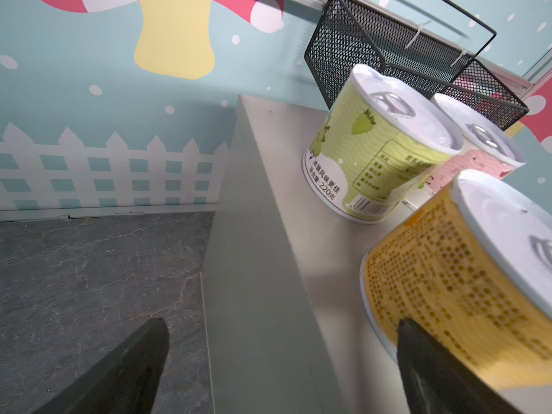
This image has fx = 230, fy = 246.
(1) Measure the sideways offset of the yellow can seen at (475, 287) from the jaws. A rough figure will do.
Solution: 67 millimetres to the right
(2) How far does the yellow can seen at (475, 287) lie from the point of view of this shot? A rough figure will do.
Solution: 78 millimetres
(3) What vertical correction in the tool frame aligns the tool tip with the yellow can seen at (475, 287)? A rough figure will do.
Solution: 28 millimetres up
